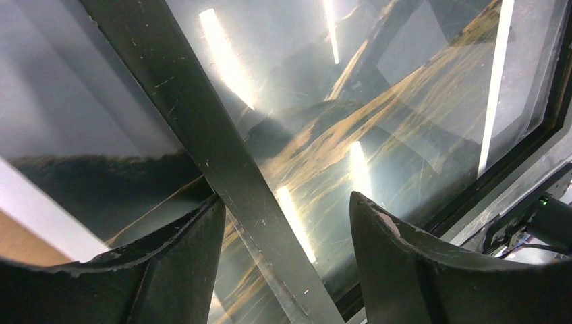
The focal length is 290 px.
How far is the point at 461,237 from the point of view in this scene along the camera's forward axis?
359mm

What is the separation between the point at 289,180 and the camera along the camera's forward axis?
0.168 meters

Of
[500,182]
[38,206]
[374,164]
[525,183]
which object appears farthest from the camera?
[525,183]

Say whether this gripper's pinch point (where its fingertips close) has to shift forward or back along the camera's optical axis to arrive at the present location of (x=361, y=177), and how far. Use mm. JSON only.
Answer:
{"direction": "forward", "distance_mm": 52}

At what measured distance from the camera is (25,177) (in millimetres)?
107

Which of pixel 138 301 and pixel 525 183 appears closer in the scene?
pixel 138 301

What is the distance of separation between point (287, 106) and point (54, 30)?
0.092 m

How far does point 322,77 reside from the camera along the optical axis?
0.487ft

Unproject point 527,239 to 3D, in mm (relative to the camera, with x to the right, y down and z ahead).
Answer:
(372, 121, 454)

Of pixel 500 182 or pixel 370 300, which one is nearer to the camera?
pixel 370 300

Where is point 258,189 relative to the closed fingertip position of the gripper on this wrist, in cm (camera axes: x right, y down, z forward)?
(-1.4, -0.6, -0.7)

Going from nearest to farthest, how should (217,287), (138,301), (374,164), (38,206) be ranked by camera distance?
(138,301)
(38,206)
(217,287)
(374,164)

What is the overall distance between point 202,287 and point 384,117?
0.471ft

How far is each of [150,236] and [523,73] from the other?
32.2 cm

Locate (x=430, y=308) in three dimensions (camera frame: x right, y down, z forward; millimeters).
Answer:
(31, 32, 64)

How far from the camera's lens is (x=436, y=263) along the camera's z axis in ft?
0.209

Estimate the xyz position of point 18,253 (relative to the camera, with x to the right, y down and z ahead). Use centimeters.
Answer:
(-11.1, 3.7, 11.8)

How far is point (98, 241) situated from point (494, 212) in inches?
17.29

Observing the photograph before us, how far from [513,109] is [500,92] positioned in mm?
42

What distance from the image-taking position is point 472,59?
0.686ft

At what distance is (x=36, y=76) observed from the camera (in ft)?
0.318

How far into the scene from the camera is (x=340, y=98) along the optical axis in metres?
0.160

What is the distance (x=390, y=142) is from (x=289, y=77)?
0.097 meters

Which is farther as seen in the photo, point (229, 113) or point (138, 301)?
point (229, 113)

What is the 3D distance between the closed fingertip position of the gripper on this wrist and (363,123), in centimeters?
7.0

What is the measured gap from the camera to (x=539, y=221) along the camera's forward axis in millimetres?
410

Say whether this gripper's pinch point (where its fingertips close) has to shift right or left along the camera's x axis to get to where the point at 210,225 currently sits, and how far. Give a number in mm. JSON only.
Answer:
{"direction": "left", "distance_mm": 30}
